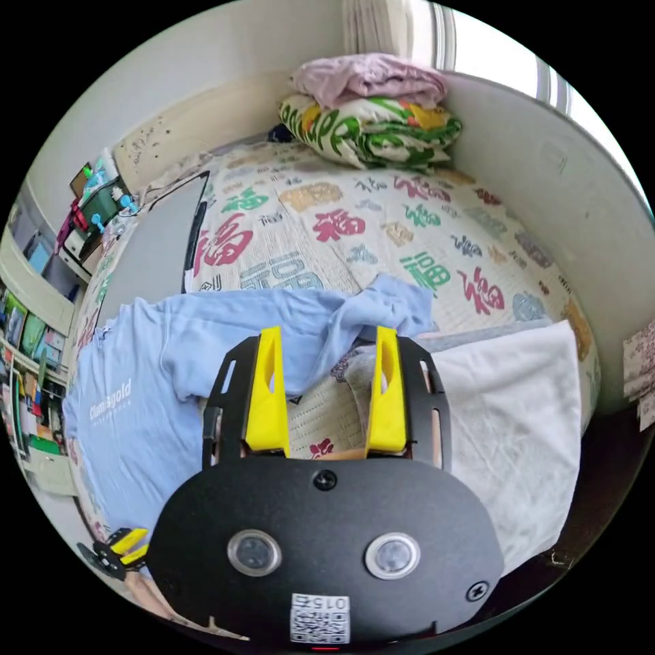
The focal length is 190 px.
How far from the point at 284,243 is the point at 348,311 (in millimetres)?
453

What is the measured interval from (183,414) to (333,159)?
157.9 centimetres

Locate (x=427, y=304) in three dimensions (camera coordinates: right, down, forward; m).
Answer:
(0.297, -0.088, 0.531)

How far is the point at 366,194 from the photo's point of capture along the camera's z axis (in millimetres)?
839

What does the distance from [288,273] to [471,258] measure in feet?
2.39

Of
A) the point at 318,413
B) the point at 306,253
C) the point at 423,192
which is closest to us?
the point at 318,413

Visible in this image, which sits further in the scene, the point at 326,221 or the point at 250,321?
the point at 326,221

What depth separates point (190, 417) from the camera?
1.322ft

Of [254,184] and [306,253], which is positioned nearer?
[306,253]

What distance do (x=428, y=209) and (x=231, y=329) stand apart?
102.9 cm

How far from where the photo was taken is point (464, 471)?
23.2 centimetres

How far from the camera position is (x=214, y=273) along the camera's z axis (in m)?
0.63

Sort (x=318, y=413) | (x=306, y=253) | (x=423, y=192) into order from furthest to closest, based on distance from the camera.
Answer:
(x=423, y=192), (x=306, y=253), (x=318, y=413)

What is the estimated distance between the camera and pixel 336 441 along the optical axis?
15.77 inches

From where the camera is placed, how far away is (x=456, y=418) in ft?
0.85

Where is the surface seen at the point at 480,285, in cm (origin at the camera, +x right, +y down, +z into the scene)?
(56.9, -18.0, 57.6)

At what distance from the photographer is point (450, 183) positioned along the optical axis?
3.166 ft

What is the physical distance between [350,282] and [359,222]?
34.1 centimetres

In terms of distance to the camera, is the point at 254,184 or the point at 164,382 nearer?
the point at 164,382

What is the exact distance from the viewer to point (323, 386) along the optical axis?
17.83 inches

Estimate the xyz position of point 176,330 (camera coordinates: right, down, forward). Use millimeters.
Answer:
(-500, -11, 522)

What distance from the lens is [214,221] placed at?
2.633 ft

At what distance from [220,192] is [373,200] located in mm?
1013
